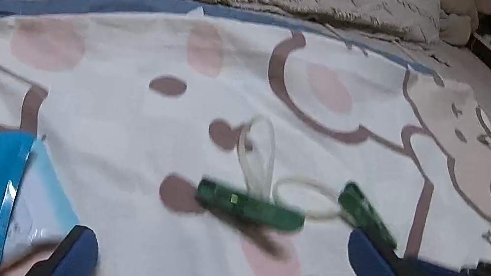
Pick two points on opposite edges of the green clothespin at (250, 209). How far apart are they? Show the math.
Real size ≈ 5.3 cm
Edges: (197, 189), (301, 228)
Apparent size = √((301 - 197)² + (228 - 189)²) = 111 px
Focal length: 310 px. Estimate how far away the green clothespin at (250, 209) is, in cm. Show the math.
Depth = focal length · real size / apparent size = 310 · 5.3 / 111 = 14.8 cm
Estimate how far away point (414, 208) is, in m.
0.18
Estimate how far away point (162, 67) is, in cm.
20.4
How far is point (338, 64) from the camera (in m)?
0.24
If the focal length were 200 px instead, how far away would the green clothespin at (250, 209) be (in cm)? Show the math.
Depth = focal length · real size / apparent size = 200 · 5.3 / 111 = 9.5 cm
